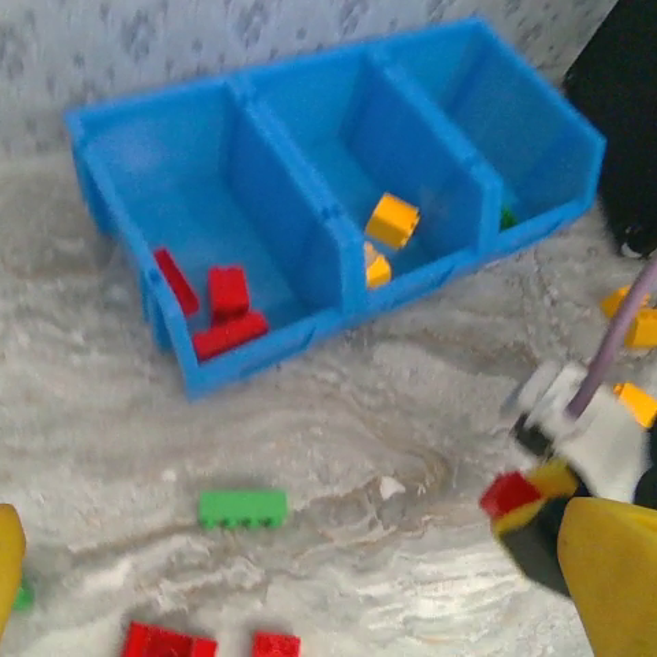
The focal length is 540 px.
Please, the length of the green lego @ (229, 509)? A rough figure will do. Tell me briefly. 6 centimeters end to end.
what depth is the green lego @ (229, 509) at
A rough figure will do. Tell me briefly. Depth: 38 centimeters.
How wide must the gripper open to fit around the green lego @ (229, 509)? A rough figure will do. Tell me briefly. My estimate is 3 centimeters.
